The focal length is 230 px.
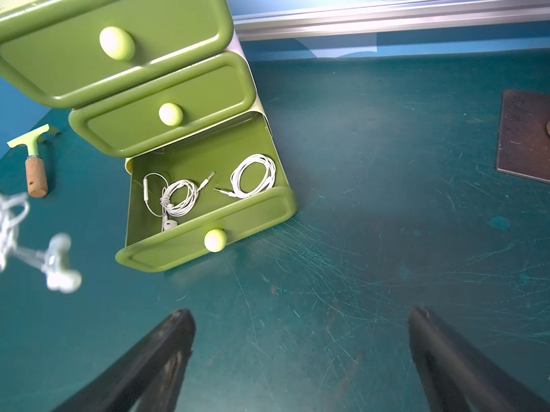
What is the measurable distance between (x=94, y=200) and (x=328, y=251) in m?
0.396

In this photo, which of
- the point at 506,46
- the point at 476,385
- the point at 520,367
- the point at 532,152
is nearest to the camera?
the point at 476,385

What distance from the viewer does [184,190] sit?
357 mm

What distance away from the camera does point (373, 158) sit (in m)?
0.318

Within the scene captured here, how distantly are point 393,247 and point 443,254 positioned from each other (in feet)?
0.168

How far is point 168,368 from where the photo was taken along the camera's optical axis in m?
0.089

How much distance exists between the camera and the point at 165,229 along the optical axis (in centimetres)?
32.8

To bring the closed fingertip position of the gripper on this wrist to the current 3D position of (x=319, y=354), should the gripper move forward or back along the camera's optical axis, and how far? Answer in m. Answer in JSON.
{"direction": "forward", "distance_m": 0.130}

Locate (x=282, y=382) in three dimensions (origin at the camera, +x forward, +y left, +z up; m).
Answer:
(0.225, -0.009, -0.155)

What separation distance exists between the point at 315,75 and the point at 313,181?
0.786 feet

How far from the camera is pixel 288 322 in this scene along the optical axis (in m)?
0.248

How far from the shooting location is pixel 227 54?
0.787ft

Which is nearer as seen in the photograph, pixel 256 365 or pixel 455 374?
pixel 455 374

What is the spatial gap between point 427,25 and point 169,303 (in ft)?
1.697

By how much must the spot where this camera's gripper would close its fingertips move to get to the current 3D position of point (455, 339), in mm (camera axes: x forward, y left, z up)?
(-26, -49, 7)

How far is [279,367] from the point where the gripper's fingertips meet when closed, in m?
0.167

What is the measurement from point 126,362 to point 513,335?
0.958 ft

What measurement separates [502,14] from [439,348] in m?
0.459

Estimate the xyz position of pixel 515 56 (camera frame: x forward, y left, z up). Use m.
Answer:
(0.339, -0.401, 0.233)

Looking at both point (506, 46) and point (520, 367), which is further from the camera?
point (506, 46)

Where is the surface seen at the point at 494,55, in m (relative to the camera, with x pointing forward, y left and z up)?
(0.352, -0.376, 0.240)

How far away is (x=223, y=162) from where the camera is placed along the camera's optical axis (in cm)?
37.0

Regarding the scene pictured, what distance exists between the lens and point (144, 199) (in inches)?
12.79

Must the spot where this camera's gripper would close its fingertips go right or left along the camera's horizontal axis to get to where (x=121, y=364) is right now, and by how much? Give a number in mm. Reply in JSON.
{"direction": "left", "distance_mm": 52}

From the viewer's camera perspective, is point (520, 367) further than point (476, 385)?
Yes

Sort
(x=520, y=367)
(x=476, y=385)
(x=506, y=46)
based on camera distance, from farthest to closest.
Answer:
(x=506, y=46) → (x=520, y=367) → (x=476, y=385)

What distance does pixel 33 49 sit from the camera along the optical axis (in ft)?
0.659
